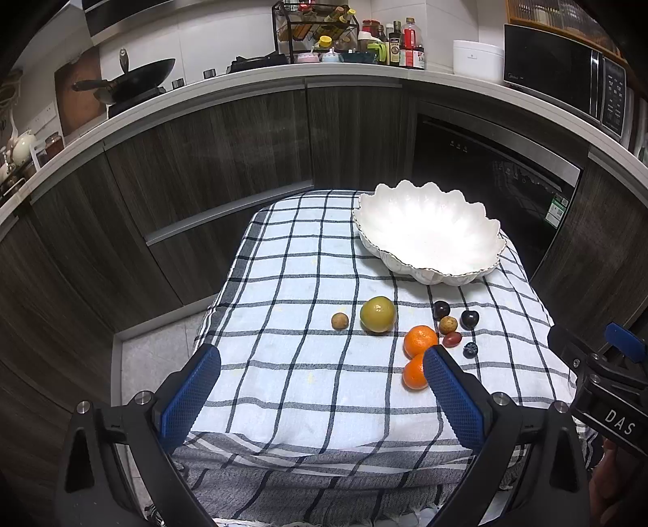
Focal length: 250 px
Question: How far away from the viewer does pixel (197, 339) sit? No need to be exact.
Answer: ~333 millimetres

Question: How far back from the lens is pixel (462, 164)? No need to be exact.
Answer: ~638 millimetres

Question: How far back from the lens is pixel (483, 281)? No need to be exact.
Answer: ~376 millimetres

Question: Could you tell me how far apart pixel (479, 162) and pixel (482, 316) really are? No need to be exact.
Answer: ~517 millimetres

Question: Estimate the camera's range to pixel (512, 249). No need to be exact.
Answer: ~431 millimetres

